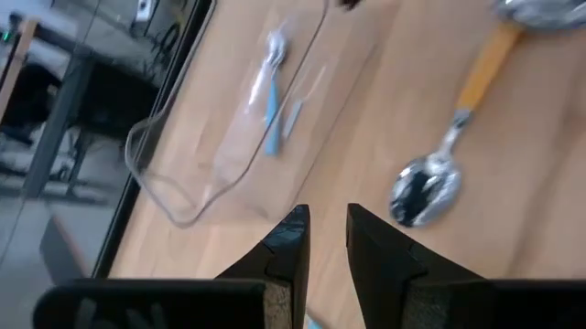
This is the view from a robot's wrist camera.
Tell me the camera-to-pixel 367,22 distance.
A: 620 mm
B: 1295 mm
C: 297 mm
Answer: C
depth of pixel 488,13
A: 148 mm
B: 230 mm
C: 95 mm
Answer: B
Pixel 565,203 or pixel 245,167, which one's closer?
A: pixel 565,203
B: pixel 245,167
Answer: A
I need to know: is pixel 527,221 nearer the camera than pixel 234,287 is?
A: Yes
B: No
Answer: B
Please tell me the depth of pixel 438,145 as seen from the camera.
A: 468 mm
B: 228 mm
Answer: B
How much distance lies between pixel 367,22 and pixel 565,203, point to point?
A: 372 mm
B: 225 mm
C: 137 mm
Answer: B
